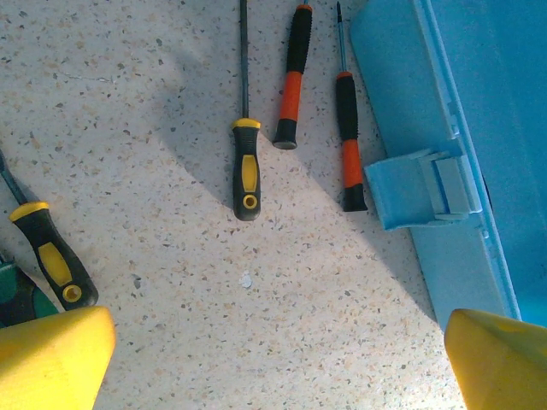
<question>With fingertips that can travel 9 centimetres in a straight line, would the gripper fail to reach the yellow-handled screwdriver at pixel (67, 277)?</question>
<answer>yes</answer>
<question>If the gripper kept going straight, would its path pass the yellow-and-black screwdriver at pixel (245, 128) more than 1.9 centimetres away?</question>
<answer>yes</answer>
